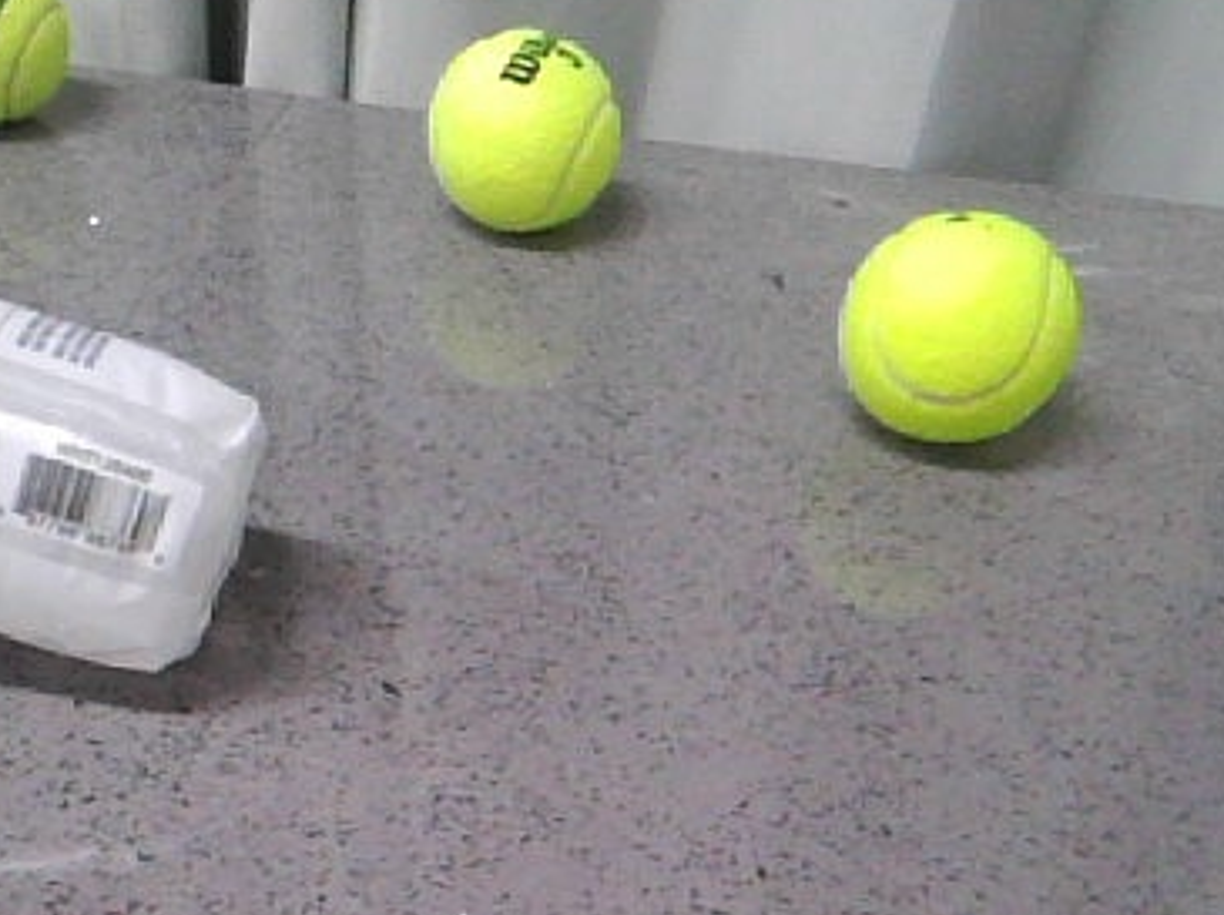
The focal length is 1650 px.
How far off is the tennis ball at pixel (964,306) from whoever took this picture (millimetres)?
around 465 millimetres

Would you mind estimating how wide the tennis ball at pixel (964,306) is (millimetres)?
around 65 millimetres

